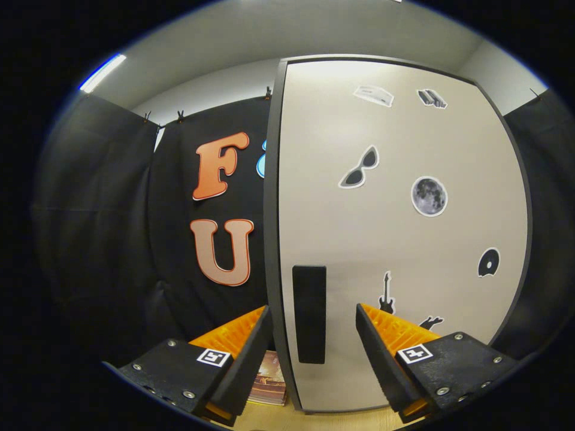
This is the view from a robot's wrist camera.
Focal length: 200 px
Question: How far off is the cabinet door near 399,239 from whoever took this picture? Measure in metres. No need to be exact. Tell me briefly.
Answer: Relative to the camera, the cabinet door near 399,239 sits at a depth of 0.17 metres.

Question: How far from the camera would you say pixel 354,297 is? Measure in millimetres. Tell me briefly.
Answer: Pixel 354,297 appears at a camera distance of 181 millimetres.

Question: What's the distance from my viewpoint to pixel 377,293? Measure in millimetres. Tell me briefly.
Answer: The depth of pixel 377,293 is 174 millimetres.

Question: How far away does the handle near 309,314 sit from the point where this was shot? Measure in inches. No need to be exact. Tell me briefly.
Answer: Relative to the camera, the handle near 309,314 sits at a depth of 7 inches.

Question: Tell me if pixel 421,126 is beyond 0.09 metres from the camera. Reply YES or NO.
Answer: YES

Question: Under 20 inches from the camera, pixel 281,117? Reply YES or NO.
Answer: YES

